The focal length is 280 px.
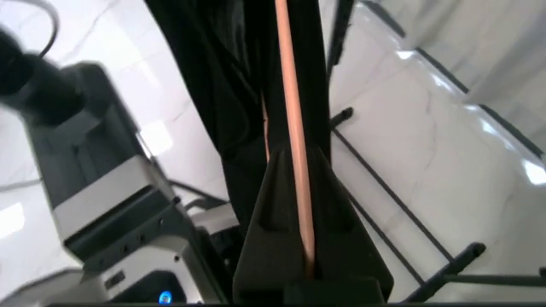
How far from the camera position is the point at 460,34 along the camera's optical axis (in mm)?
1200

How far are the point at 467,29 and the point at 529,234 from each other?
34.22 inches

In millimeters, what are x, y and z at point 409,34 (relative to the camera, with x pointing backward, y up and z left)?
(-1367, 591, -692)

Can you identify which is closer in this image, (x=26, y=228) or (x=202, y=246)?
(x=202, y=246)

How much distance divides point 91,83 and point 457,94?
58.93 inches

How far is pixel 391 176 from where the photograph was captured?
1197mm

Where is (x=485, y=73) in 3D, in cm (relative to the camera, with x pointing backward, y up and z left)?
(-118.2, 34.3, -92.9)

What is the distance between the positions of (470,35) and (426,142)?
0.484m

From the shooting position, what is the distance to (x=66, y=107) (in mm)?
413

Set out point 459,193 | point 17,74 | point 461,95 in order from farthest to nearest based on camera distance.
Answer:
point 461,95 > point 459,193 > point 17,74

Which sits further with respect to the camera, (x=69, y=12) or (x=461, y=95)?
(x=69, y=12)

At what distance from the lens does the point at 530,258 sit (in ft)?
3.390

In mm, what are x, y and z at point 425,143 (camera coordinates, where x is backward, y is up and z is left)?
(-1249, 43, -701)

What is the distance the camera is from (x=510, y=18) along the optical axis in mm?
994

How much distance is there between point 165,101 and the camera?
1.393 metres

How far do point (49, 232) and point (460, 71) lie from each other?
1.959 metres

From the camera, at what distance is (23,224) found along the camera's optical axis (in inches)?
45.93

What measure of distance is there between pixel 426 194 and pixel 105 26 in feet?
6.349

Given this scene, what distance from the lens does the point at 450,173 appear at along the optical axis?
1.189 metres

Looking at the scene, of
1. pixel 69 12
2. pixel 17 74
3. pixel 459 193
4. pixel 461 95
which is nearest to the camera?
pixel 17 74

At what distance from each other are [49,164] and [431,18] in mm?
1502

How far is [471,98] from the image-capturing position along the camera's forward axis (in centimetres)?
125.9

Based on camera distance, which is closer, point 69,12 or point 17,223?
point 17,223
